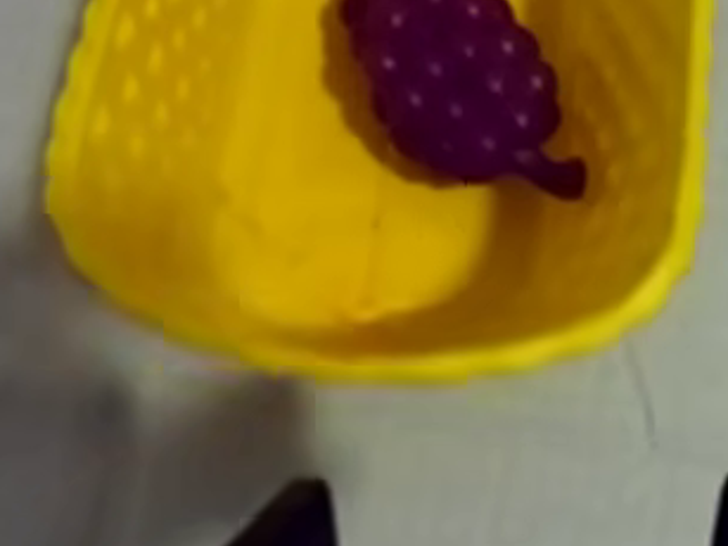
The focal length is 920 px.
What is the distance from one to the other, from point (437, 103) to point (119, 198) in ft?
0.405

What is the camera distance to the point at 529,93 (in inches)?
13.26

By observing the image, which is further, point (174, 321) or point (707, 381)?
point (707, 381)

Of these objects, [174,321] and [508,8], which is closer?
[174,321]

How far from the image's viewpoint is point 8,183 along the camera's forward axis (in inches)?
14.60

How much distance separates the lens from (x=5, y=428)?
0.351 meters

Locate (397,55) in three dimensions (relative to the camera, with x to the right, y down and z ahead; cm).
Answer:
(1.2, -8.2, 34.2)

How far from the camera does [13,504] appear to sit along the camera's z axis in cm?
34.4

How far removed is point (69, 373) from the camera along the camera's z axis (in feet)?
1.167

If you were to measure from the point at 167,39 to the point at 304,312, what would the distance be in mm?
118

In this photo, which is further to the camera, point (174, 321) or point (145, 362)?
point (145, 362)

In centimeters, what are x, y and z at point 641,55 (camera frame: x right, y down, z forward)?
(9.5, -7.6, 30.1)

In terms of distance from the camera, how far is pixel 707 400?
351 millimetres

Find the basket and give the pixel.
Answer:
(394, 338)

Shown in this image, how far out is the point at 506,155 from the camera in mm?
336

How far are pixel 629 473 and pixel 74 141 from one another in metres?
0.239

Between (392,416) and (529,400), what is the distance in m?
0.054

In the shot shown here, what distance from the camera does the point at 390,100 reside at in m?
0.344
